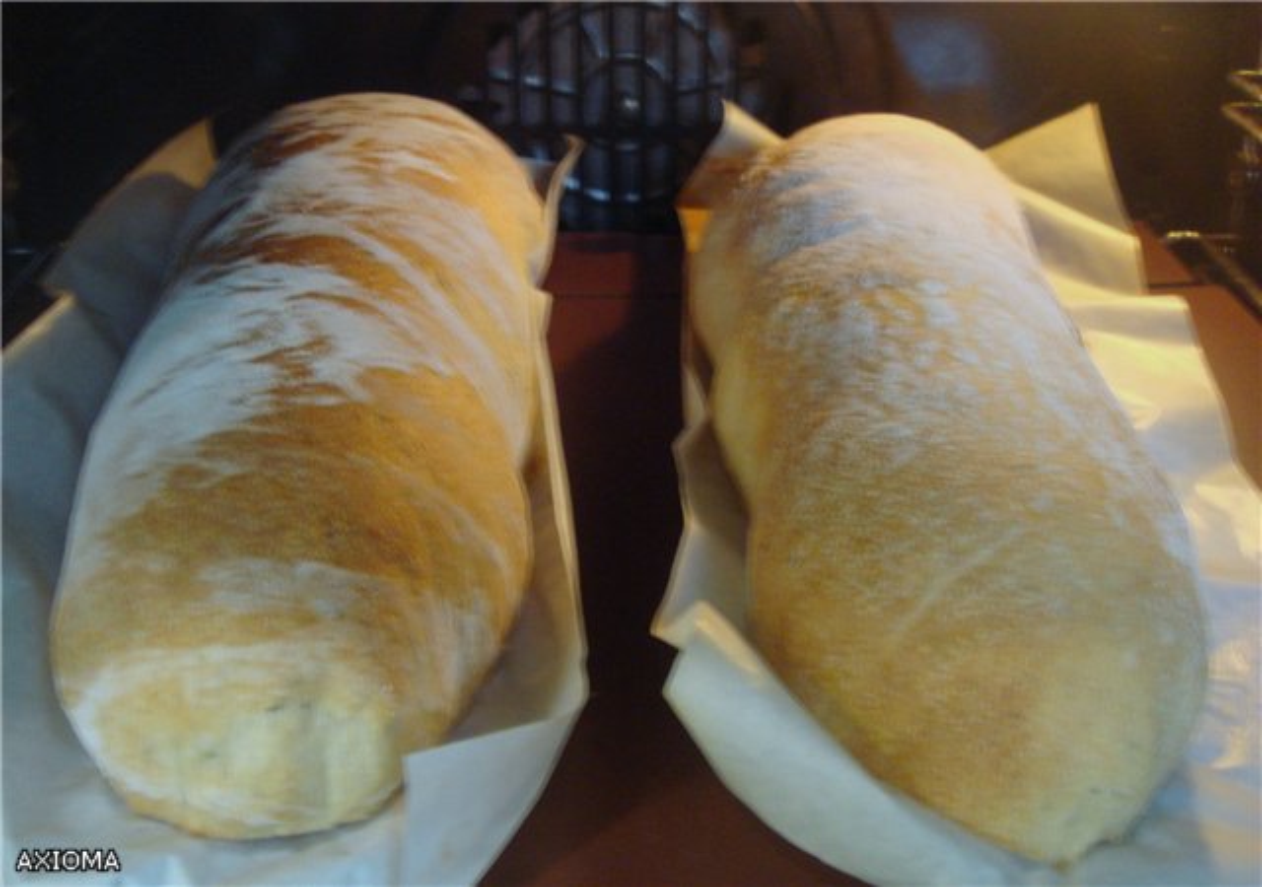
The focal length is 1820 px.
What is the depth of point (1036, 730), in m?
0.528
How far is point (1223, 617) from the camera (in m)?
0.632
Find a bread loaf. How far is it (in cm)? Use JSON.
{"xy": [945, 493], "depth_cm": 56.3}
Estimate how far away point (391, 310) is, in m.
0.628
